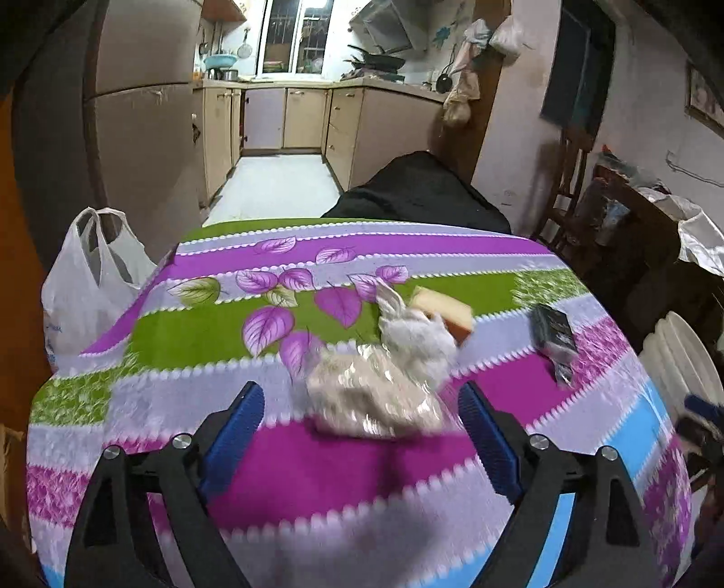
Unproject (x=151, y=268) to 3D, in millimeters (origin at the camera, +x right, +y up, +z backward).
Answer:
(-511, 95, -530)

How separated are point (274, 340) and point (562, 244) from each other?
180.3 centimetres

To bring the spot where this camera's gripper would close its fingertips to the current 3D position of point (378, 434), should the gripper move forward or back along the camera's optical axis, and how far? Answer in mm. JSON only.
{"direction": "forward", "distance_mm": 21}

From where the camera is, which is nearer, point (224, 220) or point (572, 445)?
point (572, 445)

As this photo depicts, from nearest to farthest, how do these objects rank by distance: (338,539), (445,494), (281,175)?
1. (338,539)
2. (445,494)
3. (281,175)

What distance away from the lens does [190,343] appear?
187mm

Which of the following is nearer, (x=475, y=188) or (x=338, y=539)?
(x=338, y=539)

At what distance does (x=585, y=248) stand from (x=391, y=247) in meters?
1.255

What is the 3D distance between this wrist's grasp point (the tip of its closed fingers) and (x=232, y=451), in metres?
0.070

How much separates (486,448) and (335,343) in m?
0.145

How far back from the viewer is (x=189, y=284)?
0.231 m

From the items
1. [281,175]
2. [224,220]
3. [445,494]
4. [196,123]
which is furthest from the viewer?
[281,175]

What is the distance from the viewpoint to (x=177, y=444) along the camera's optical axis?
64mm

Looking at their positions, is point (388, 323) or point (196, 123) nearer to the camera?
point (388, 323)

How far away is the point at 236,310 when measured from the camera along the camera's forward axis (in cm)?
21.8

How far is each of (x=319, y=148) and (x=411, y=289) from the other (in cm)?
286.9

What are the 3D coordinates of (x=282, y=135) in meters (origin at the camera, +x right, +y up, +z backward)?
(-0.804, 1.765, -2.350)

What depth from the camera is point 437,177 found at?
1169 millimetres

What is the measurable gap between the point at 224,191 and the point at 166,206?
1150 millimetres

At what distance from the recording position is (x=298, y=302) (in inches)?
9.28

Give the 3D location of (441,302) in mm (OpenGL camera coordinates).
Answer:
(66, 4, -220)

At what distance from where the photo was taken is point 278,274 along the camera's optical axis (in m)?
0.260

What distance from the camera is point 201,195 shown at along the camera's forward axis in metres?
1.267

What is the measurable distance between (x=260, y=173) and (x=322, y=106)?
40.16 inches

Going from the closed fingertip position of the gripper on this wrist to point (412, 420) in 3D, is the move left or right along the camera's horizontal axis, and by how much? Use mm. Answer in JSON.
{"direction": "right", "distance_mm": 29}

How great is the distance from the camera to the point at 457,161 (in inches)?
49.98

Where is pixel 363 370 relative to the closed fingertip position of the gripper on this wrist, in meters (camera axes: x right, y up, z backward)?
(0.002, -0.003, -0.034)
